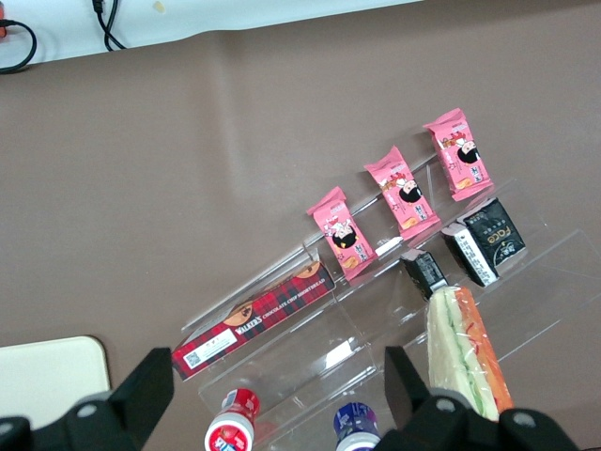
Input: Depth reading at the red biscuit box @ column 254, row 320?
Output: 468 mm.
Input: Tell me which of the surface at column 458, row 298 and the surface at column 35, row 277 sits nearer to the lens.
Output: The surface at column 458, row 298.
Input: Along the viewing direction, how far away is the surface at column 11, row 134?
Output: 587 mm.
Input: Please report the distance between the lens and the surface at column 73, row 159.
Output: 585 mm.
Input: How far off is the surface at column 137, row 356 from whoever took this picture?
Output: 586 mm.
